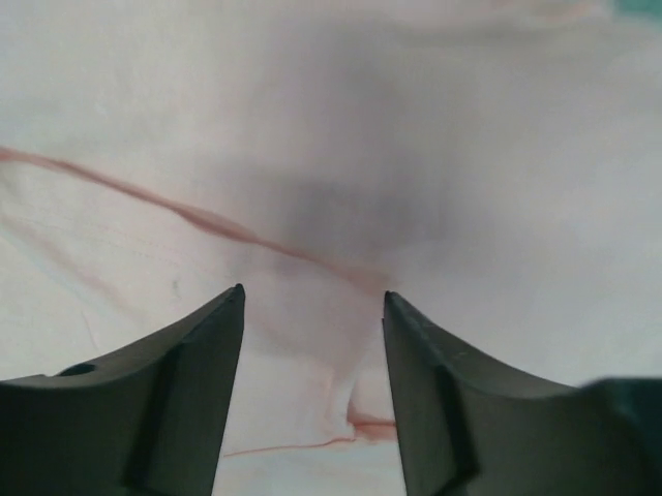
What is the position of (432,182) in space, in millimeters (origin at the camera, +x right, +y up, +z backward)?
(47, 31, -183)

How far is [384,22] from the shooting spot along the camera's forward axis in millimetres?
152

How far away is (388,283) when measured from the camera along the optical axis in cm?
20.2

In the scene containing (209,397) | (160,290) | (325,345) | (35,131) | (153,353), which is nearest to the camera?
(153,353)

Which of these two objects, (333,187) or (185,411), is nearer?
(185,411)

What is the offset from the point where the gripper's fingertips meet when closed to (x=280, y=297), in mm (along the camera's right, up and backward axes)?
(-18, -5, -48)

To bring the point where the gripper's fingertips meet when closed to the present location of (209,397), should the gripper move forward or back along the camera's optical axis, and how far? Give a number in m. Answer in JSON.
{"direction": "back", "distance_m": 0.042}

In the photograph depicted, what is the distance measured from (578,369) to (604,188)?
118 mm

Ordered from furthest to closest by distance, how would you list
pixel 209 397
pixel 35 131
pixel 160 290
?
pixel 160 290
pixel 35 131
pixel 209 397

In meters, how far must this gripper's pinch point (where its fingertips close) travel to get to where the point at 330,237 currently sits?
0.04

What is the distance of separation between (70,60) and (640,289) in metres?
0.30

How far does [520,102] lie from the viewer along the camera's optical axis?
0.564 ft

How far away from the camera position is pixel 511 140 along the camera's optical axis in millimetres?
179

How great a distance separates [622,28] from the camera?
16.4 centimetres

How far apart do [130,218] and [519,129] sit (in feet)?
0.57

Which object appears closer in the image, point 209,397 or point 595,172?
point 209,397

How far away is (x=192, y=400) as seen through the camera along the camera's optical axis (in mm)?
95

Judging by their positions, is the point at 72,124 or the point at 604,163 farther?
the point at 604,163

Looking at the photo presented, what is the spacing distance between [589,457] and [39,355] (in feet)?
0.75

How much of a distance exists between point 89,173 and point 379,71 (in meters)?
0.12

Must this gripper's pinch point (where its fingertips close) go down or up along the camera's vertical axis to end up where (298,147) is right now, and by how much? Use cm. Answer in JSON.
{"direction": "up", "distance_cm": 6.1}

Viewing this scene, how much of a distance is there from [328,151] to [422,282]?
0.08m

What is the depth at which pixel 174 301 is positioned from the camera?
0.19 metres

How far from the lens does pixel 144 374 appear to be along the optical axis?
0.237 feet

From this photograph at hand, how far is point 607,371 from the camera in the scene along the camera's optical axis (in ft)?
0.83

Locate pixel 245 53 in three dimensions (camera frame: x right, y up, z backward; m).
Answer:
(-0.031, 0.074, -0.151)

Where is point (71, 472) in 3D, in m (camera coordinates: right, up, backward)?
(-0.036, -0.031, -0.057)
